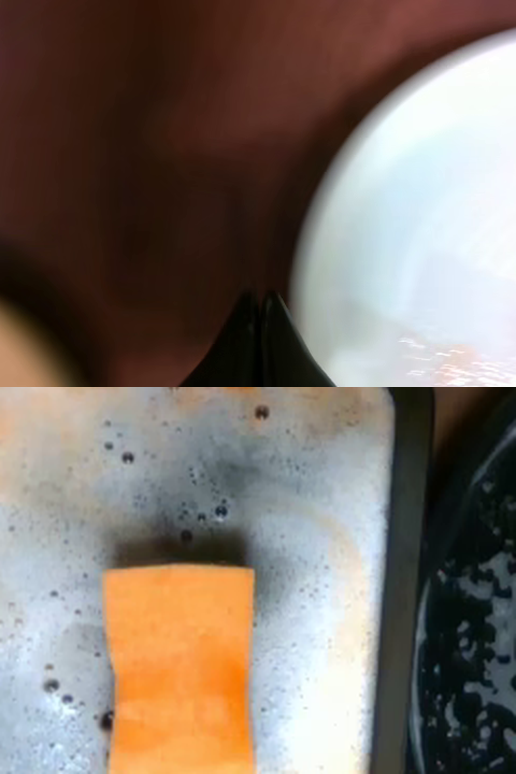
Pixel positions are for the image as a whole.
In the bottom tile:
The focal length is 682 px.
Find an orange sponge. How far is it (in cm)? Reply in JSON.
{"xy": [180, 687], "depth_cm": 25.3}
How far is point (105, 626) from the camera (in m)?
0.272
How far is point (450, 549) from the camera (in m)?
0.290
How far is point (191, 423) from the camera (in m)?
0.276
